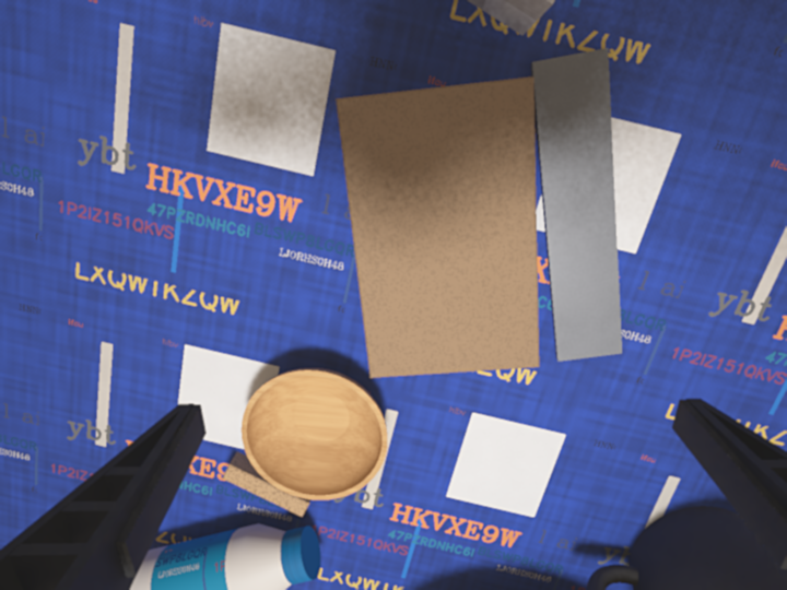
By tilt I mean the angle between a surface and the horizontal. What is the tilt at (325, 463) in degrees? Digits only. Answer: 36
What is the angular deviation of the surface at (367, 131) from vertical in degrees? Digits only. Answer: 90
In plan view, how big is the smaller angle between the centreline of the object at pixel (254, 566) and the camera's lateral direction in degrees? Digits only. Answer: 18
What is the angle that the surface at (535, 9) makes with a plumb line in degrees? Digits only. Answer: 0
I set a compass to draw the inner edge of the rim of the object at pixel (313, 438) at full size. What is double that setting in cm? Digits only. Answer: 8
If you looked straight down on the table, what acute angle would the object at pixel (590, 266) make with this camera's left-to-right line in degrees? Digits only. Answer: 80
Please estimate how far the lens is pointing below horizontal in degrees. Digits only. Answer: 73
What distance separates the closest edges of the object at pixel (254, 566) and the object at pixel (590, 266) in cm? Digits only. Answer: 18
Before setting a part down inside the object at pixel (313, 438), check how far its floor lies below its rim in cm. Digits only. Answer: 2
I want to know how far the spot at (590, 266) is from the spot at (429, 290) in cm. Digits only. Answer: 9
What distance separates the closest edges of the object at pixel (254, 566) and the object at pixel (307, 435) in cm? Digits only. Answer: 3
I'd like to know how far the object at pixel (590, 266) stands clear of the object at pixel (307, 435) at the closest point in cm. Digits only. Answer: 10
